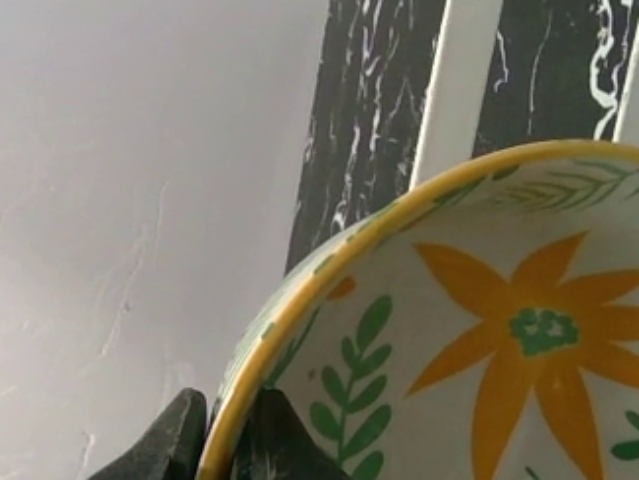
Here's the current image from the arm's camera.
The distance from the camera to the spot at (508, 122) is 371 millimeters.
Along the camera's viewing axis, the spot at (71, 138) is 629 millimeters out.
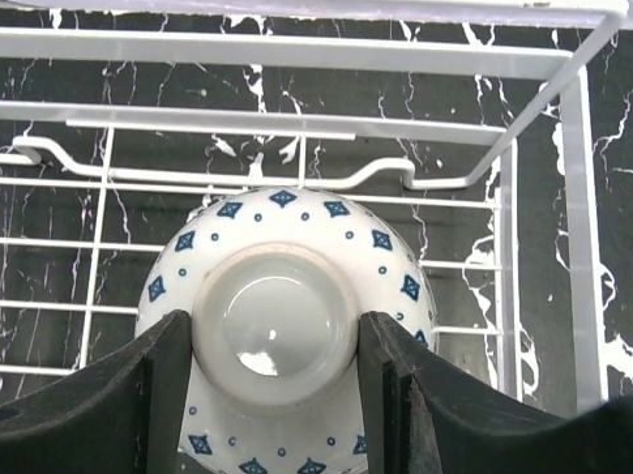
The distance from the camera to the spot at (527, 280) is 253 millimeters.
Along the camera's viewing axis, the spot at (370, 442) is 138 millimeters out.
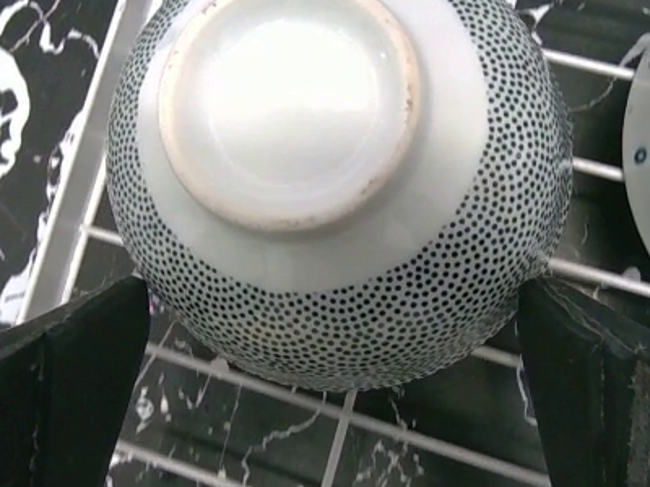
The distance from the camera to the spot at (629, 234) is 194 millimeters.
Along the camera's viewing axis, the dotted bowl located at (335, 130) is 112 millimeters out.
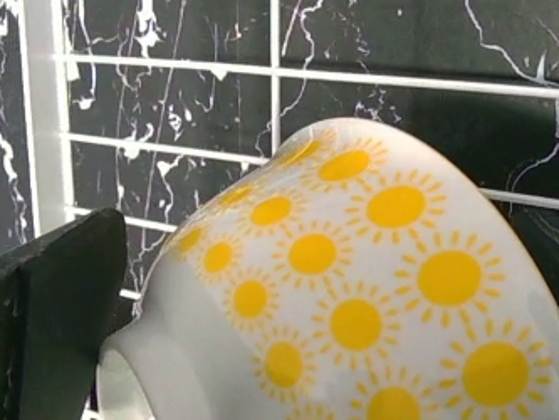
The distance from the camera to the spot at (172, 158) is 271 millimeters.
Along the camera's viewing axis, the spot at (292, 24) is 229 millimeters out.
